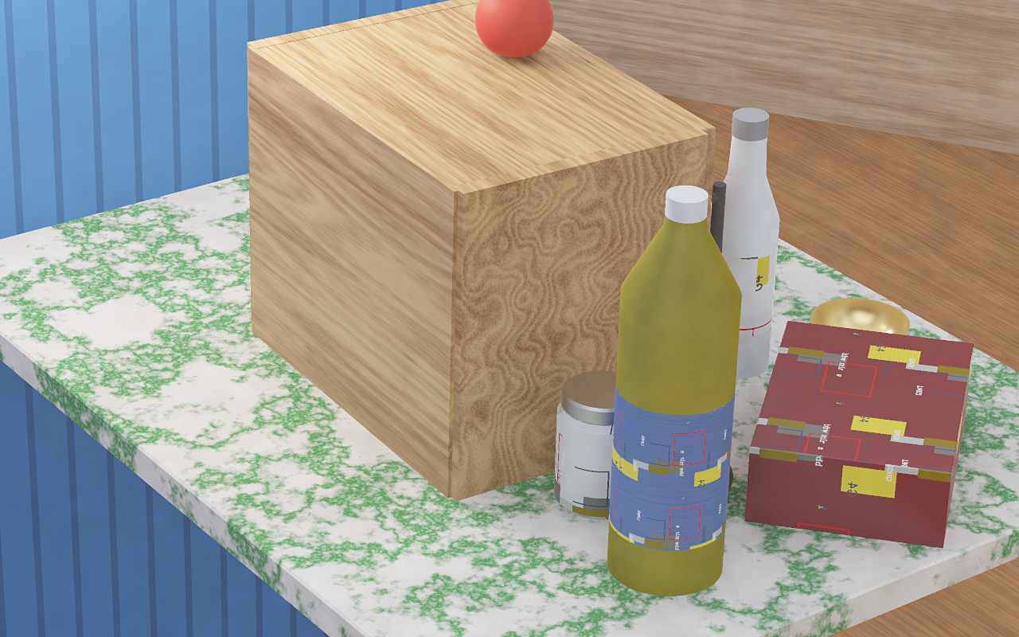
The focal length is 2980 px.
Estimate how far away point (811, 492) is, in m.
2.302
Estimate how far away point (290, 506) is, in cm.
232.8
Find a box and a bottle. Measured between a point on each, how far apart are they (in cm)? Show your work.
Box: pixel (860, 434), depth ≈ 231.7 cm
Bottle: pixel (751, 237), depth ≈ 247.3 cm
Gap in the image plane ≈ 17.3 cm
Depth gap = 247.3 − 231.7 = 15.6 cm
Straight-line distance = √(gap in the image plane² + depth gap²) = √(17.3² + 15.6²) = 23.3 cm
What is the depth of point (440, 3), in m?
2.560
